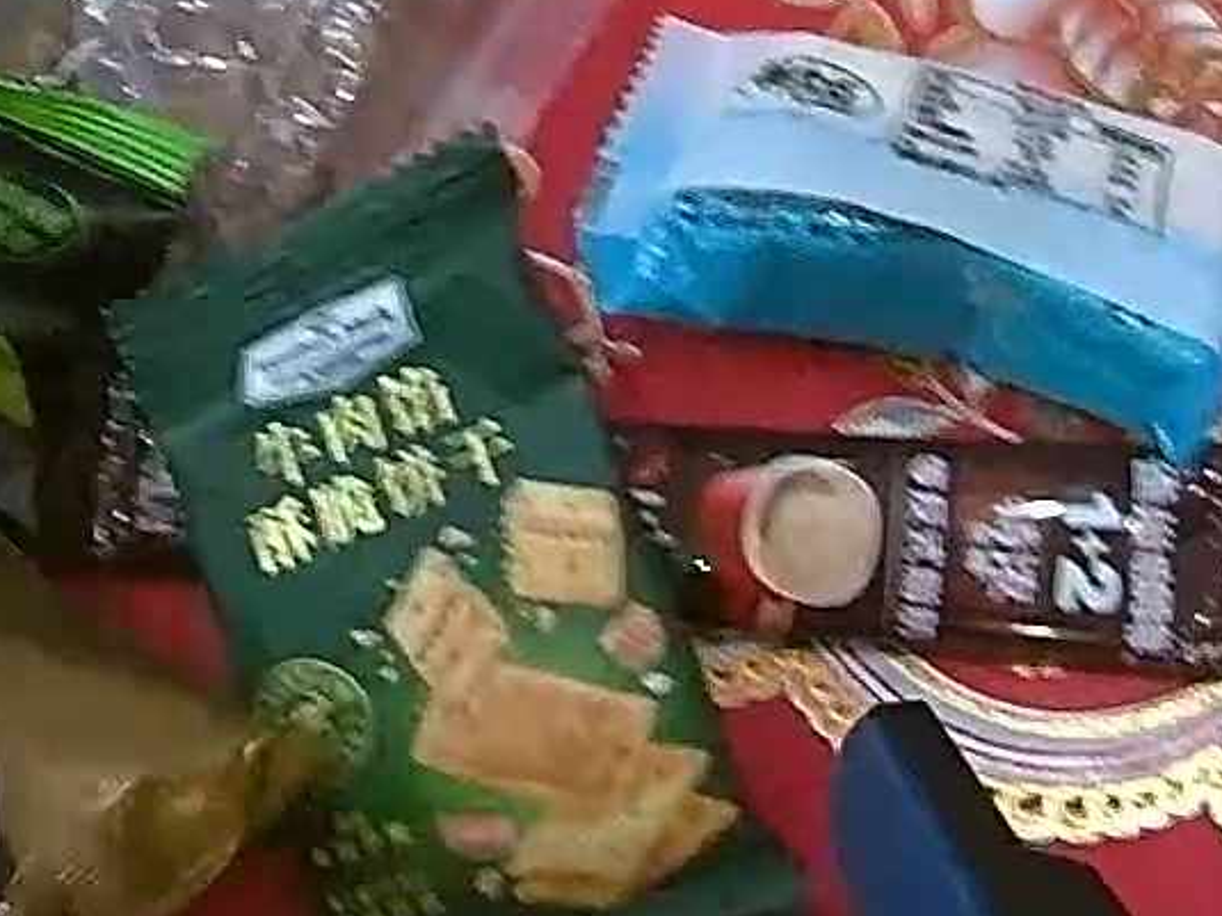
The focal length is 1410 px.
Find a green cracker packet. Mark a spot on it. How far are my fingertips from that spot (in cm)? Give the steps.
Where the fingertips would meet: at (424, 730), depth: about 12.9 cm
Green cracker packet: at (421, 549), depth: about 15.0 cm
Forward = object depth - fingertip depth = 15.0 - 12.9 = 2.1 cm
Right of the fingertips: about 0.0 cm
Down from the fingertips: about -1.4 cm
Total distance = sqrt(forward^2 + right^2 + down^2) = sqrt(2.1^2 + 0.0^2 + (-1.4)^2) = 2.5 cm
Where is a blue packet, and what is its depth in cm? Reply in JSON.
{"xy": [789, 188], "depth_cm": 14.8}
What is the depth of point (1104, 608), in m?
0.138
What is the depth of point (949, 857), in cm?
9.2
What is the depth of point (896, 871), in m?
0.100
